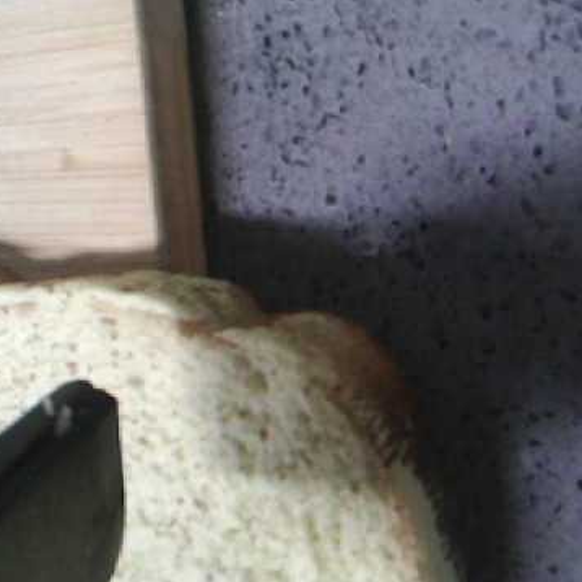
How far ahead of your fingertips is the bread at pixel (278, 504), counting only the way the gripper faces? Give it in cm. 1.7cm from the fingertips.
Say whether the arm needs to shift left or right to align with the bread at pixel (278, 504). From what I can see, left.
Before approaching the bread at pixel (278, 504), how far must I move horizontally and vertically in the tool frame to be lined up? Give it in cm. Move the gripper 1.5cm left and 2.7cm down.
